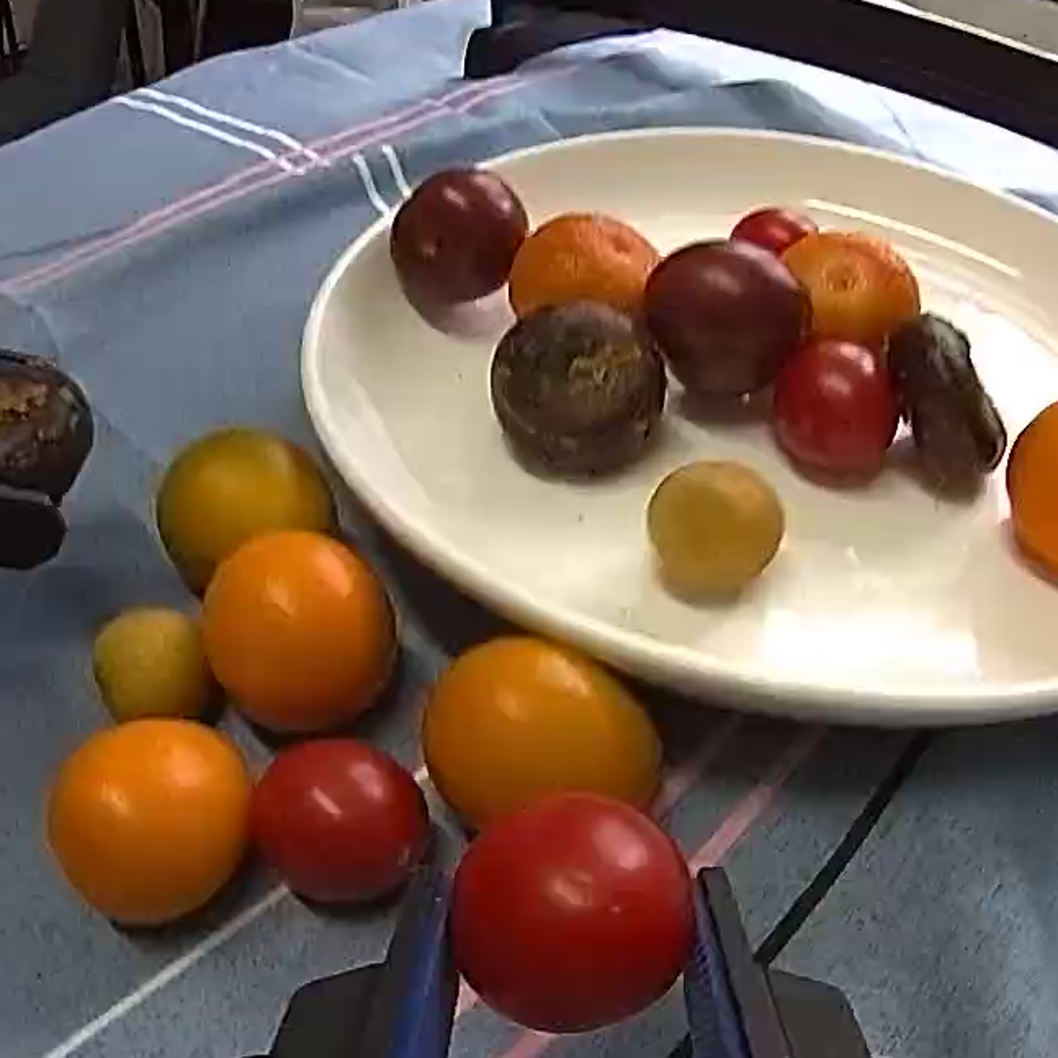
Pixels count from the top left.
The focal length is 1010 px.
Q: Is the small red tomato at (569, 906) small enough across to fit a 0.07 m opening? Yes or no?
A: Yes
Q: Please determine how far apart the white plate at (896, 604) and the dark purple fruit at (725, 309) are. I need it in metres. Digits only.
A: 0.081
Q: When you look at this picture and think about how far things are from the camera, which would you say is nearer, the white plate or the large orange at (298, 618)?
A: large orange
